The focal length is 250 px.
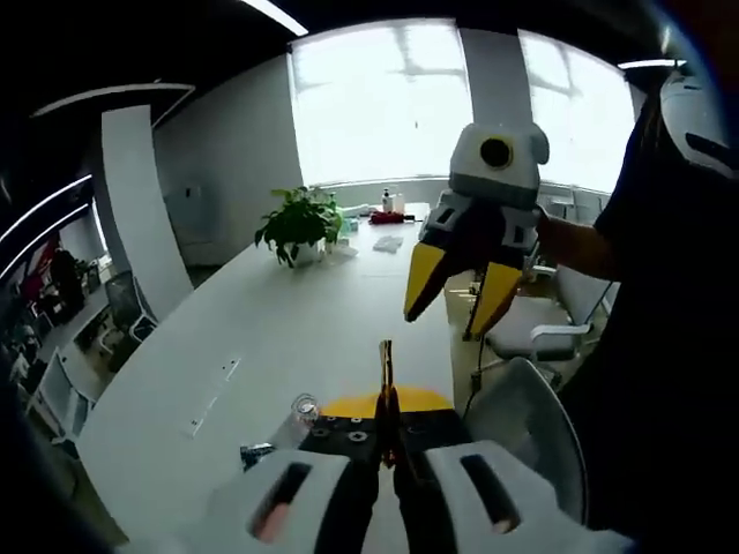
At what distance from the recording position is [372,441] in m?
0.066

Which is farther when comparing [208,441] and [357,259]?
[357,259]

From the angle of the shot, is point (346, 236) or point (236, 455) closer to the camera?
point (236, 455)

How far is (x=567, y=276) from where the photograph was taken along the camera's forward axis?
0.983 metres

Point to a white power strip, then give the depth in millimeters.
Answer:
(214, 397), 481 millimeters

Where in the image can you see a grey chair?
(531, 416)

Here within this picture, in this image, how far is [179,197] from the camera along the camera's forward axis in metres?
2.525

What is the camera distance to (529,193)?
14.8 centimetres

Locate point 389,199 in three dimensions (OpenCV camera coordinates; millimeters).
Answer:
(105, -521, 1565)

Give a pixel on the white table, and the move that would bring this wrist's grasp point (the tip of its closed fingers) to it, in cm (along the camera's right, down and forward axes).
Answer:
[311,323], offset (-19.1, 9.2, 60.1)

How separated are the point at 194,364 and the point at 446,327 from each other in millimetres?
784

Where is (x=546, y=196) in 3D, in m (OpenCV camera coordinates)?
(1.741, -0.813, 1.908)

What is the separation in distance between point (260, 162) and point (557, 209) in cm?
303.2

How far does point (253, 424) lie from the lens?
0.424m

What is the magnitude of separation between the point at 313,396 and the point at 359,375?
0.119 meters

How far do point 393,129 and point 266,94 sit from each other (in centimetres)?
147.4

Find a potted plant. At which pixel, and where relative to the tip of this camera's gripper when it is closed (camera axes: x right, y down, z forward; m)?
(298, 221), offset (-0.316, -0.288, 0.853)

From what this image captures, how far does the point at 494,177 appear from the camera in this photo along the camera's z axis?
0.156 m

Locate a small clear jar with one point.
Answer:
[303,409]

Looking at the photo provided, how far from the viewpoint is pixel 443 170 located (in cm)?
217.6

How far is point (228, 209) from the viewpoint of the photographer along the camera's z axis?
2584 millimetres

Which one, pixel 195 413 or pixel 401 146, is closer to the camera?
pixel 195 413
